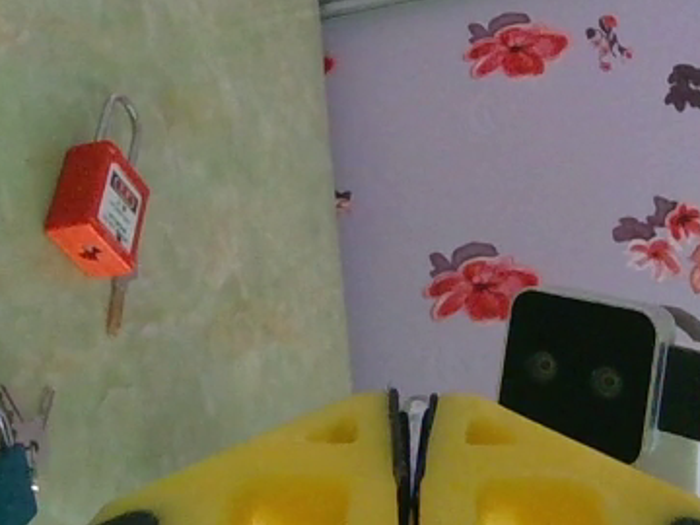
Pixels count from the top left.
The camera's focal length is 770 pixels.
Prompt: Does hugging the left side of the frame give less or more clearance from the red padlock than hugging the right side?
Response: less

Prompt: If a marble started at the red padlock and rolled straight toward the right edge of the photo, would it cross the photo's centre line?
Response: yes

